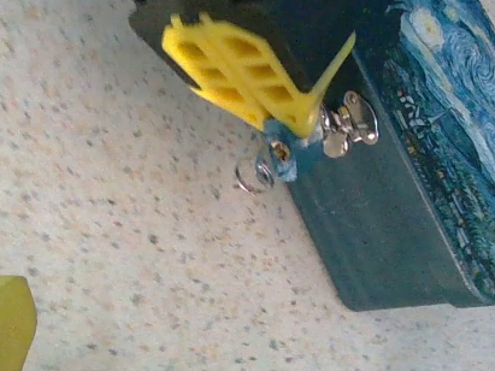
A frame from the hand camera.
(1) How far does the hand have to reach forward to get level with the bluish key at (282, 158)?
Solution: 7.8 cm
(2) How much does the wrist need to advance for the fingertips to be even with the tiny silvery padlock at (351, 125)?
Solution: 10.6 cm
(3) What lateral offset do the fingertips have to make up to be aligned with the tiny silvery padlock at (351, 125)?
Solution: right 3.6 cm
